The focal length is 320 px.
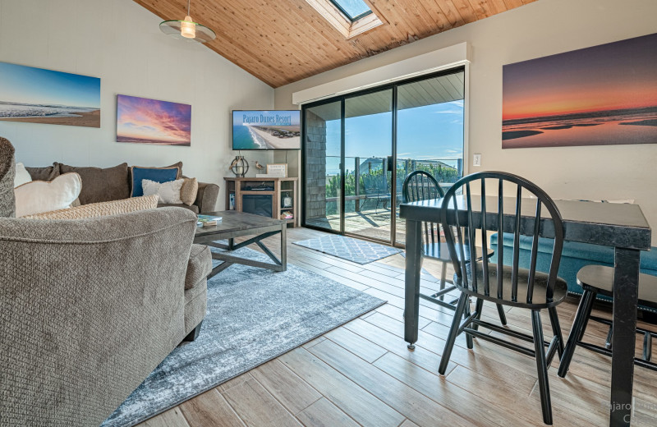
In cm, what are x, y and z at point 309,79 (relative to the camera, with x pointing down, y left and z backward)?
(-215, 31, -518)

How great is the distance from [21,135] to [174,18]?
94.4 inches

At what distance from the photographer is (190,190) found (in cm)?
393

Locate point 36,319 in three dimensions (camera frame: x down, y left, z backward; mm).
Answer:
(249, 683, -757)

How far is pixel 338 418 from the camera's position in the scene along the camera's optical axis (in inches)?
48.1

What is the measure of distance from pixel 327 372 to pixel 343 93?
156 inches

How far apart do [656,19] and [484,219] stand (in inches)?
97.0

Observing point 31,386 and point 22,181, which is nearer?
point 31,386

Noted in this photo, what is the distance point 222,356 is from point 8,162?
1.23 metres

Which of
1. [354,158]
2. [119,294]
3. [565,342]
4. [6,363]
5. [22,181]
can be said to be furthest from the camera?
[354,158]

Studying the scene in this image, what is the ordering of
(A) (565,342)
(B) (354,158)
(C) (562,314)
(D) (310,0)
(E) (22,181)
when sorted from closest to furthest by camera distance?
1. (A) (565,342)
2. (C) (562,314)
3. (E) (22,181)
4. (D) (310,0)
5. (B) (354,158)

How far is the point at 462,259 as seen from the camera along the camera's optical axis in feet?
4.38

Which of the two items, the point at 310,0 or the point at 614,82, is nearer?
the point at 614,82

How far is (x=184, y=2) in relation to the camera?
13.4ft

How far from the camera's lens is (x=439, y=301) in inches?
73.6

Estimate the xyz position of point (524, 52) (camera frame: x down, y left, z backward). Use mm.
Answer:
(-1465, -1778, -2938)

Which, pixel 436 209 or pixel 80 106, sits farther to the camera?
pixel 80 106

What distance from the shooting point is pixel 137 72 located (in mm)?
4418

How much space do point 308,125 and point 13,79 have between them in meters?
3.68

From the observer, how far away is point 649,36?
237 centimetres

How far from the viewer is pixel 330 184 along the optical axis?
5133 mm

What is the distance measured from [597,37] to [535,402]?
2.83 meters

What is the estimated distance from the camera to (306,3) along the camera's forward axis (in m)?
3.72
